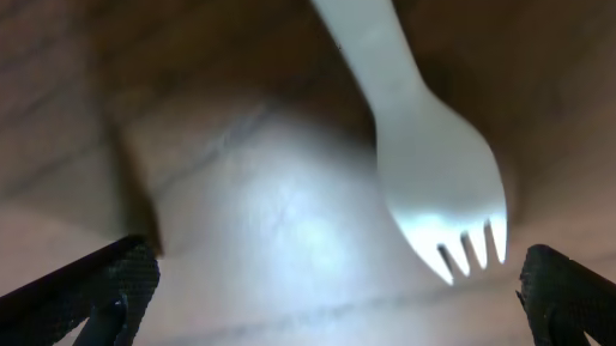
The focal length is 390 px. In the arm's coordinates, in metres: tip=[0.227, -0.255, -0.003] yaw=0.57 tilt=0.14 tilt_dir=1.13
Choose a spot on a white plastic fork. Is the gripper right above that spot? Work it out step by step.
White plastic fork: pixel (439, 170)
Where the gripper would land: (330, 245)
Error right in the picture ≈ 0.027 m
Error up in the picture ≈ 0.022 m
Picture right, in the arm's axes = (cos(yaw), sin(yaw)) = (cos(0.57), sin(0.57)) = (0.842, 0.540)
Picture up, in the arm's axes = (-sin(yaw), cos(yaw)) = (-0.540, 0.842)
Move = error right × picture right + error up × picture up = 0.027 × (0.842, 0.540) + 0.022 × (-0.540, 0.842) = (0.011, 0.033) m
Goal = tip + move = (0.227, -0.255) + (0.011, 0.033) = (0.238, -0.222) m
Distance to move = √(0.011² + 0.033²) = 0.035 m
Lined up (within 0.02 m)? 0.035 ≥ 0.02, so no
